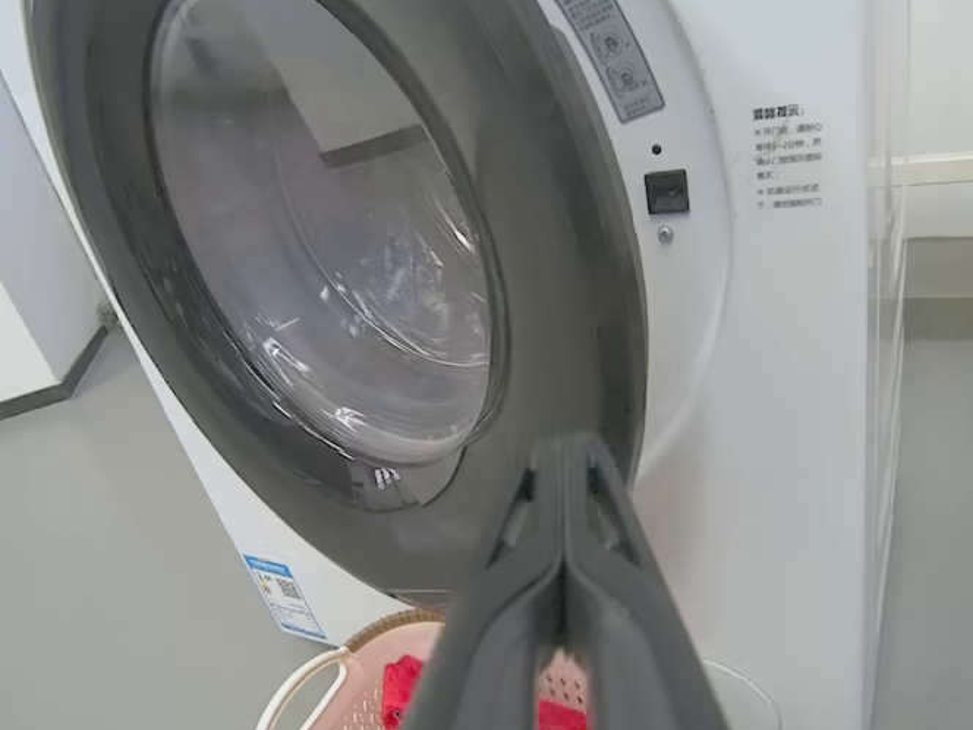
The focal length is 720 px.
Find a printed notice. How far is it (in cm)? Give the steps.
Location: (790, 135)
Edges: (785, 104), (785, 210)
Size in pixels = 210 − 104 = 106 px
Real size ≈ 4.8 cm
Distance = focal length × real size / size in pixels = 720 × 4.8 / 106 = 32.6 cm
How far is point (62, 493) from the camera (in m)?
1.27
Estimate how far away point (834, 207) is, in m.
0.33
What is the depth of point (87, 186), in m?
0.51
